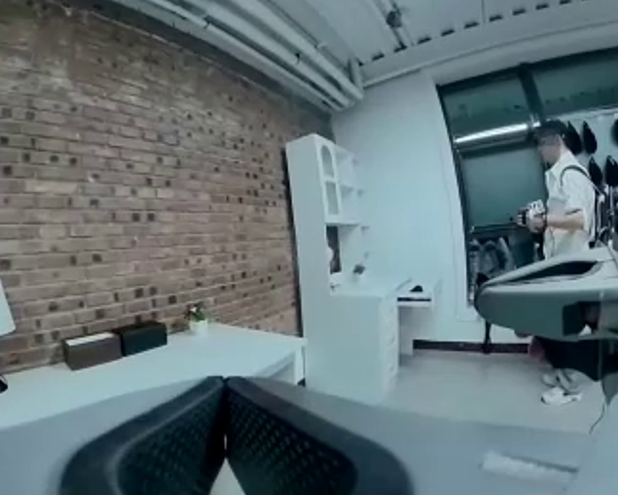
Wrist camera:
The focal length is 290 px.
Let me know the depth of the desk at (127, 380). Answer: 77.0 centimetres.
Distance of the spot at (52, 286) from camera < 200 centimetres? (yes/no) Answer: Yes.
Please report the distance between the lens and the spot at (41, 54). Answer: 75.1 centimetres.
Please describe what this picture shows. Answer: The picture shows a room with a brick wall, white furniture, a dark gripper in the foreground, and a person in light clothing standing on the right near a large window.
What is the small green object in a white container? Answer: A potted plant
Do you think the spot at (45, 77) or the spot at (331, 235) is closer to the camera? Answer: The spot at (45, 77).
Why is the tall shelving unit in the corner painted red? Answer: The tall shelving unit is white, not red.
